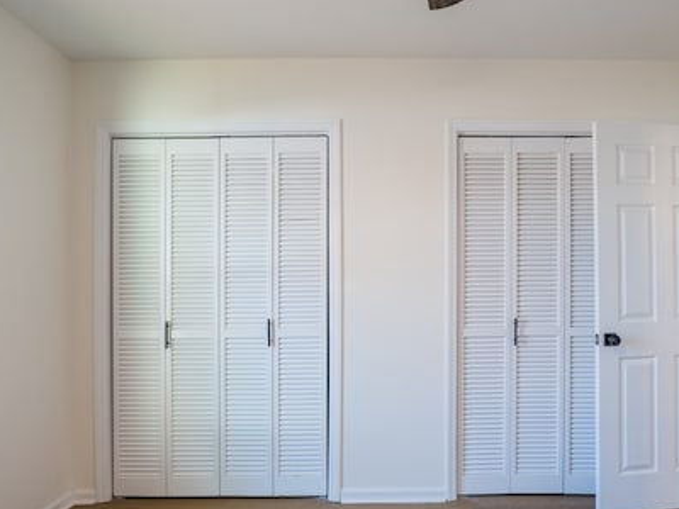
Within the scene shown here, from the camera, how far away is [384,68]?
109 inches

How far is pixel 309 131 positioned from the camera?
2.76 m

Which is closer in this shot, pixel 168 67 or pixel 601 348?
pixel 601 348

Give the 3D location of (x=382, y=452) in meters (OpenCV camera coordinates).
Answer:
(0.24, 1.10, 2.60)

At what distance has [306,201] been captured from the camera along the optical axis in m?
2.76

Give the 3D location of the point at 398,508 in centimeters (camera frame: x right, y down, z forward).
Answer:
(32, 137, 251)

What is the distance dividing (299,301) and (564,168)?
1.67 meters

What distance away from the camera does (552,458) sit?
2603 mm

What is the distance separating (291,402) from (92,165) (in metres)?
1.72

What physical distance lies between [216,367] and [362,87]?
1756mm

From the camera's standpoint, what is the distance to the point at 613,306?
2.41 meters

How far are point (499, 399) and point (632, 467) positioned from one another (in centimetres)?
74

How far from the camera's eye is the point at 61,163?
2776mm

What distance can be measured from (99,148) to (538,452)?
2993 millimetres

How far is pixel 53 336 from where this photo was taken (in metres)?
2.63

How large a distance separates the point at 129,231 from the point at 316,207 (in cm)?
106

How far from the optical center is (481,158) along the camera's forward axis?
8.96 feet

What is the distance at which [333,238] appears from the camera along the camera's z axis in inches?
106

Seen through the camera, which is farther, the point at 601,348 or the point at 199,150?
the point at 199,150

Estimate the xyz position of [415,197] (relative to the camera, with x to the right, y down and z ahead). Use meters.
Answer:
(0.43, -0.31, 2.70)
